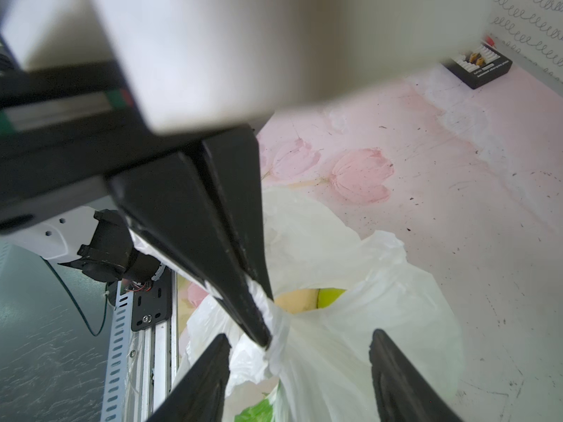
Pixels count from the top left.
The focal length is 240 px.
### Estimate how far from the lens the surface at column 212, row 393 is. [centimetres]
Approximately 8.0 cm.

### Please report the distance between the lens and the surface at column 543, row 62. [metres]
Approximately 0.383 m.

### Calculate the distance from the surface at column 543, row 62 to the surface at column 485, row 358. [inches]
Approximately 19.0 in.

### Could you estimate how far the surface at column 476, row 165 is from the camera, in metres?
Approximately 0.346 m.

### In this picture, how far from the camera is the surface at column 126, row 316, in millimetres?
Approximately 438 mm.

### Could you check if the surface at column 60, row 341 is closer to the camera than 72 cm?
Yes.

